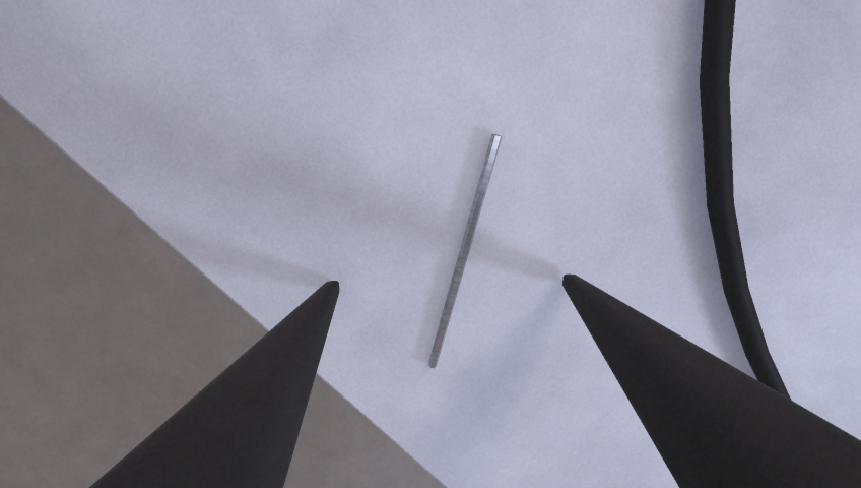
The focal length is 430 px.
Relative to where the gripper currently aims, the driver bit at [465, 246] lies 0.4 centimeters to the right and 1.3 centimeters up.
The driver bit at [465, 246] sits 13.1 centimeters from the camera.
